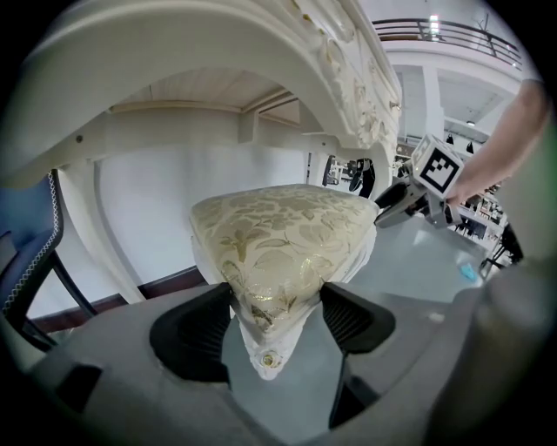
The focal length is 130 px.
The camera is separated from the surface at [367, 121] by 11.8 centimeters.
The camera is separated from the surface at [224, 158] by 40.7 centimeters.
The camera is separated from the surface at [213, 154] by 37.6 centimeters.
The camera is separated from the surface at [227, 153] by 40.5 centimeters.
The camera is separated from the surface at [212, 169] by 39.5 centimeters.
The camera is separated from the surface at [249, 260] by 8.7 centimeters.
